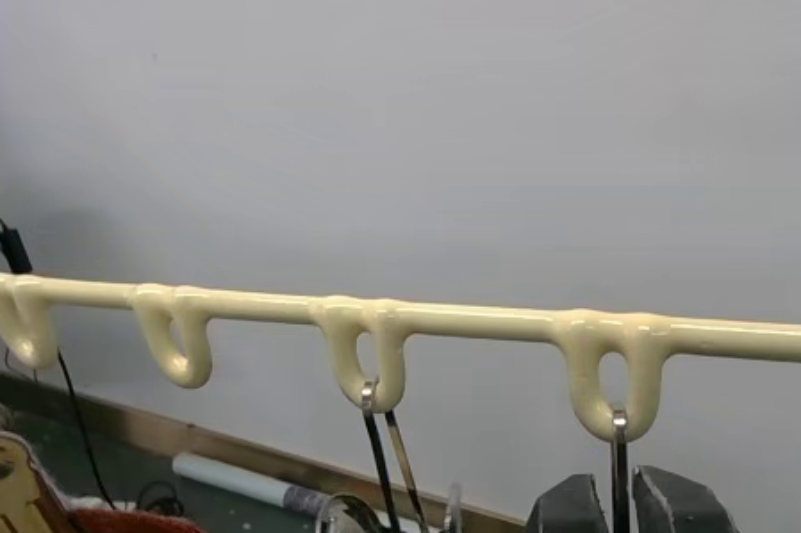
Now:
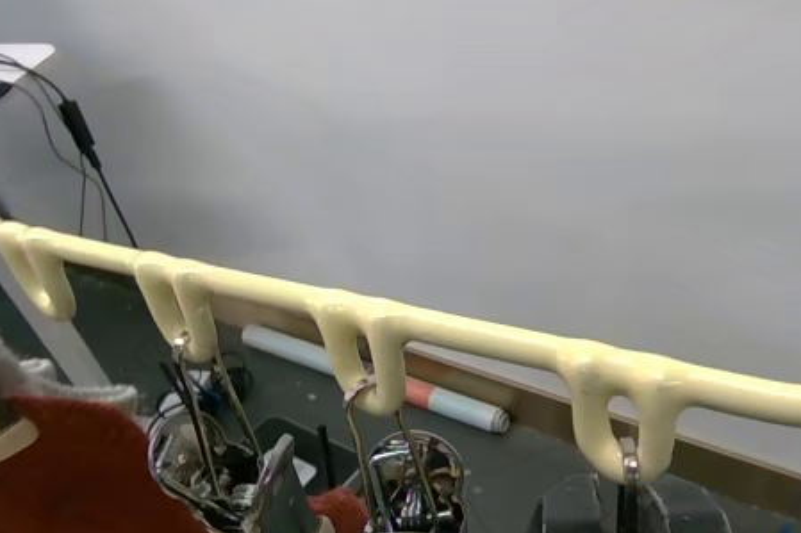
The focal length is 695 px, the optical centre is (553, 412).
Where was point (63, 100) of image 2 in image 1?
[3, 229]
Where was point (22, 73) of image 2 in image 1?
out of view
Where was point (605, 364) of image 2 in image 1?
moved
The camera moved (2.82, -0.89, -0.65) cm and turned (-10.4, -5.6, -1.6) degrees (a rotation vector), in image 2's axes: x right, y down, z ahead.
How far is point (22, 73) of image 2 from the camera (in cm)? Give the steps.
In image 1: out of view, so can't triangulate
Depth: about 84.0 cm
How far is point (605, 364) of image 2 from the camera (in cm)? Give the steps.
In image 1: it moved, so can't triangulate
Depth: about 8.7 cm
